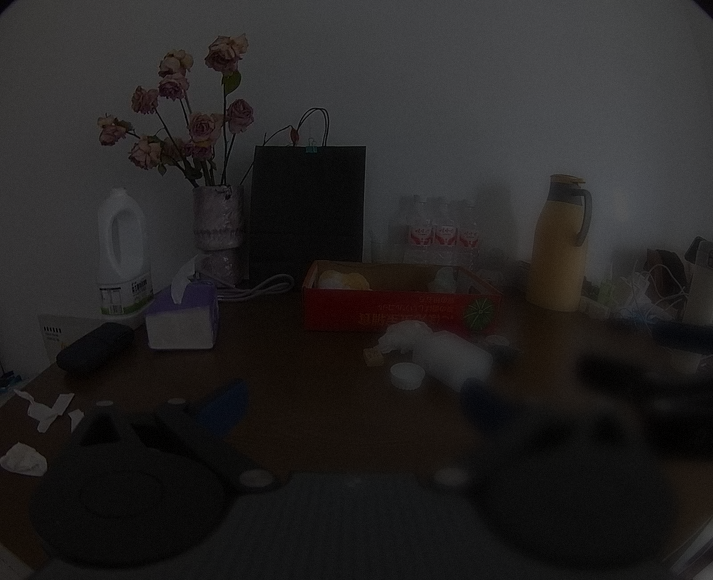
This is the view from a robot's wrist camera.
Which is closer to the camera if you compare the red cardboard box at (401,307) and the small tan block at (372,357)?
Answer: small tan block
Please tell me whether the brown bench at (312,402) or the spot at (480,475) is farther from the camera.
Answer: brown bench at (312,402)
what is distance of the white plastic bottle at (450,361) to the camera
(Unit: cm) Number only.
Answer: 36.7
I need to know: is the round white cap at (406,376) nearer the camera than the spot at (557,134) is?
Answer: yes
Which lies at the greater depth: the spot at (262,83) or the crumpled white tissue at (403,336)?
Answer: spot at (262,83)
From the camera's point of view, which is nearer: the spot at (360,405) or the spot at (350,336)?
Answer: spot at (360,405)
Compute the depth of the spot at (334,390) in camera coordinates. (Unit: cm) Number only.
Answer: 37.4
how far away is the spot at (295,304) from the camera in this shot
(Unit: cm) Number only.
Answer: 65.1
